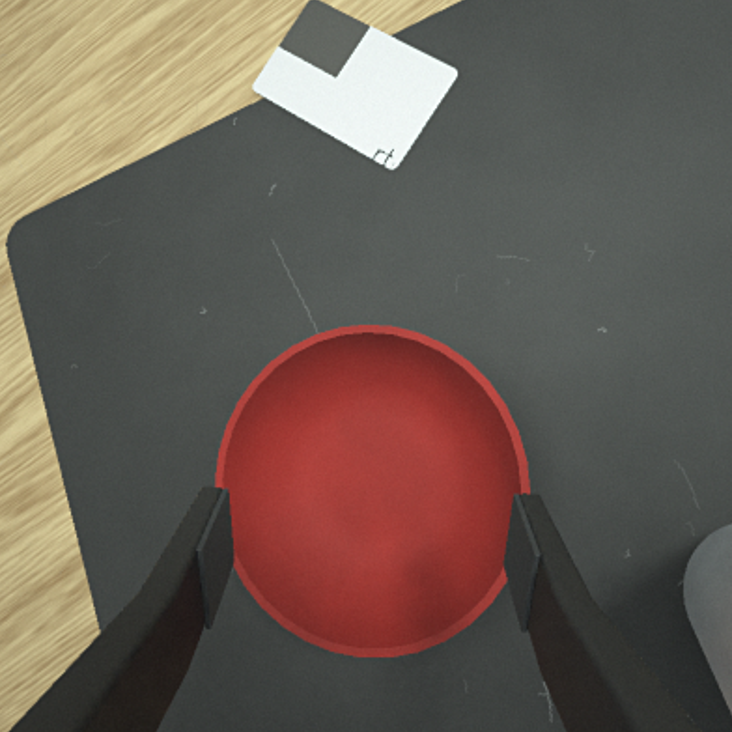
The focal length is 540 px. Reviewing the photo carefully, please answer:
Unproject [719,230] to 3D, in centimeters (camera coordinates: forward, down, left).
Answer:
(20.1, -5.4, -14.1)

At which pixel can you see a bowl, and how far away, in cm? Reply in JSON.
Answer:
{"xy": [372, 490], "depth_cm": 22.5}

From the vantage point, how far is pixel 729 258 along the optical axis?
0.200 metres

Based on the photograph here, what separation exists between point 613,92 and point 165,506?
0.876 ft

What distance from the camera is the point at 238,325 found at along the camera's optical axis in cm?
24.9

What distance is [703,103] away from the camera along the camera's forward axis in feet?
0.674

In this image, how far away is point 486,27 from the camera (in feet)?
0.754

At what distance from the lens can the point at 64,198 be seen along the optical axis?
27.8cm

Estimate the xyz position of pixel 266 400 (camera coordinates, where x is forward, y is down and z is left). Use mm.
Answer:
(217, 13, 39)

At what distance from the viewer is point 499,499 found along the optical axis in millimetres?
198

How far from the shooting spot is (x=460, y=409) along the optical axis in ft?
0.689

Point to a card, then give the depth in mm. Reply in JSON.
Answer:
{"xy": [355, 83], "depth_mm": 243}

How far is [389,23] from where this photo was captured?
24.3 centimetres
